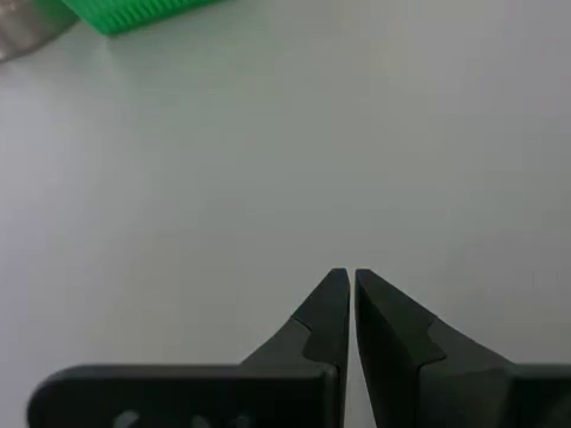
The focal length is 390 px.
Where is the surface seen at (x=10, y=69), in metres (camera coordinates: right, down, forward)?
(-0.239, -0.126, 0.354)

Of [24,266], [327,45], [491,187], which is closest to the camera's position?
[491,187]

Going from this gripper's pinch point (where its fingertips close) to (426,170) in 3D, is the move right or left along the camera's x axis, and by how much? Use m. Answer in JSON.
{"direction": "right", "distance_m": 0.040}

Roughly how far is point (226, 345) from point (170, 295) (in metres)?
0.036

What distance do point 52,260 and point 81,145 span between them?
0.085 metres

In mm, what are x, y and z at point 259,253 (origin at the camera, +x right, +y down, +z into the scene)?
(-10, 16, 159)

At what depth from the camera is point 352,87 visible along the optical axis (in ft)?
0.657

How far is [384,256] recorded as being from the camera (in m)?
0.140

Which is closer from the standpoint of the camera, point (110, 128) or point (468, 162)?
point (468, 162)

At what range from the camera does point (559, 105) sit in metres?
0.153

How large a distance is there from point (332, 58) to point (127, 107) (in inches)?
5.36

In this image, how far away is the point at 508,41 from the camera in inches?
7.23

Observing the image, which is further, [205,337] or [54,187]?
[54,187]

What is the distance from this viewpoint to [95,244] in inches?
7.62

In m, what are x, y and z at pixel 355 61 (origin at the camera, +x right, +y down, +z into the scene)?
(0.039, -0.085, 0.212)

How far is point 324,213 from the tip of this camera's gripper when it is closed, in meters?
0.056

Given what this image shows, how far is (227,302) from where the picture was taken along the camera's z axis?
15.1 centimetres

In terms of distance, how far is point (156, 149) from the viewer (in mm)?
222

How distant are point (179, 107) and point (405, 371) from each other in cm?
21.6

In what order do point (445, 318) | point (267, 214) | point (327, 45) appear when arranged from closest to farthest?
point (445, 318) < point (267, 214) < point (327, 45)

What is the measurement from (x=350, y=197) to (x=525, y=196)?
2.61 inches

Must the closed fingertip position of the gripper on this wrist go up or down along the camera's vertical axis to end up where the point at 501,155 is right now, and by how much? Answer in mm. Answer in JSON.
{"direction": "up", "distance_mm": 44}

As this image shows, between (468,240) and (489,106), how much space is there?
0.070 metres

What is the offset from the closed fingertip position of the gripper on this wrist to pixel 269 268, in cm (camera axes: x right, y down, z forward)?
(-2.5, 0.1, 4.5)

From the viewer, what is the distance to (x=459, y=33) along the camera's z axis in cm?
19.8

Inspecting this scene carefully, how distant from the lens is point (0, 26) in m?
0.347

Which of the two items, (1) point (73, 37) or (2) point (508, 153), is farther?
(1) point (73, 37)
